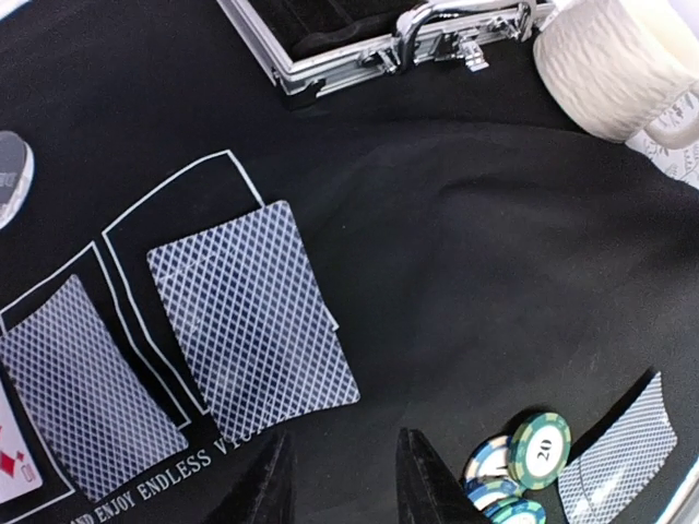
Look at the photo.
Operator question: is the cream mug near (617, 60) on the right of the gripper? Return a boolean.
True

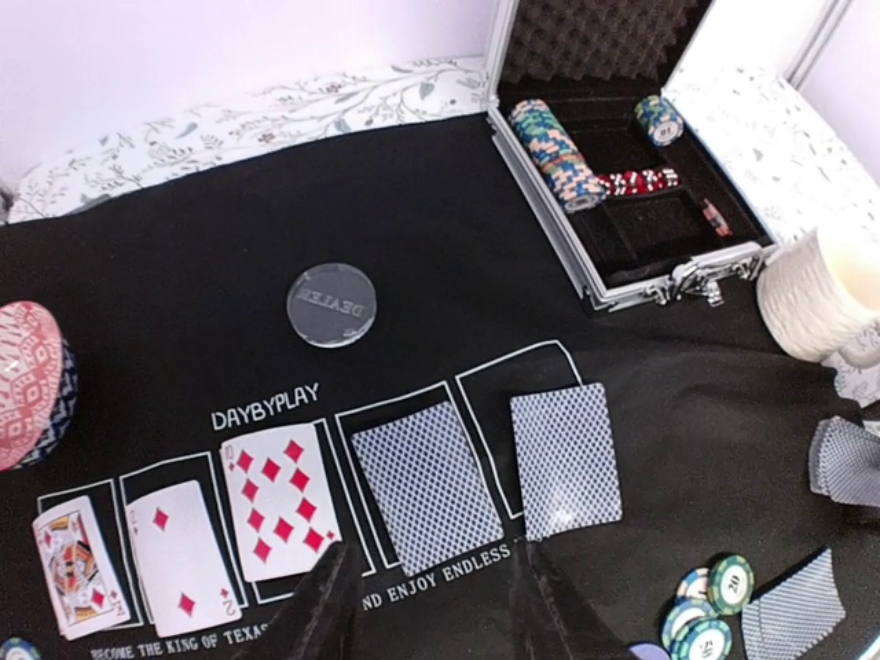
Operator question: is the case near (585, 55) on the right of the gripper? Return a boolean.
True

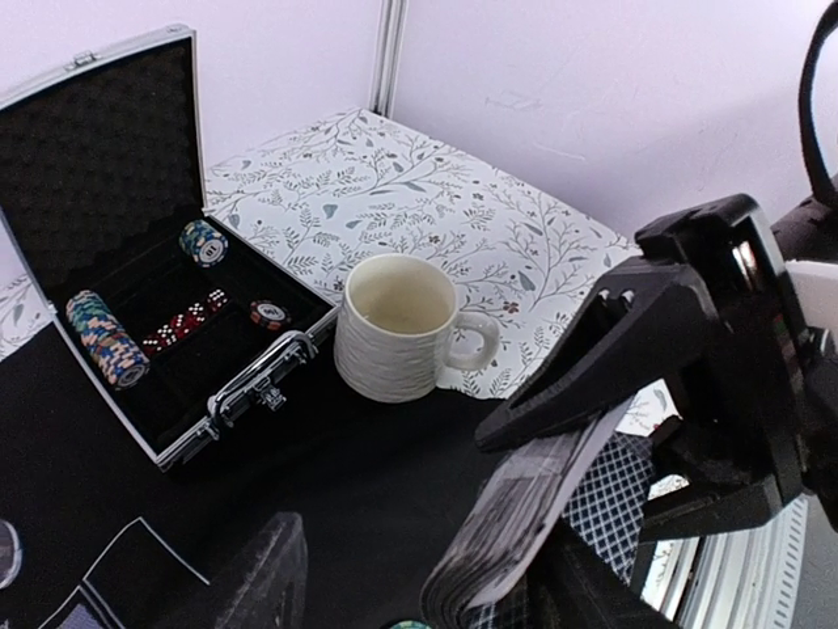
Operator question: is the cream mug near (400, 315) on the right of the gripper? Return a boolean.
False

